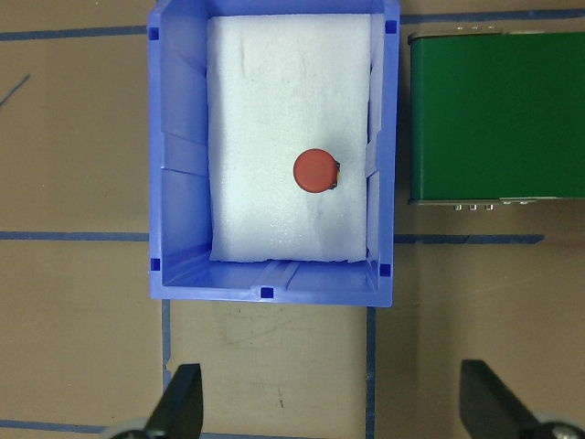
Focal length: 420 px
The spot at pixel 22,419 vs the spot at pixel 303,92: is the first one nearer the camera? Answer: Nope
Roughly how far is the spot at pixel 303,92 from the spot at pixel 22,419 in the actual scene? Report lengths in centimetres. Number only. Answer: 52.2
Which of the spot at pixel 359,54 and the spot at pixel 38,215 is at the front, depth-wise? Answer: spot at pixel 359,54
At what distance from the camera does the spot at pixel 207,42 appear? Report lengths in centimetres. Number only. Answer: 45.0
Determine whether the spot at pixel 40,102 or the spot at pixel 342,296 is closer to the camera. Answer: spot at pixel 342,296
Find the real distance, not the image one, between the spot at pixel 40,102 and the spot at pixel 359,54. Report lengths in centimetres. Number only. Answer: 37.5
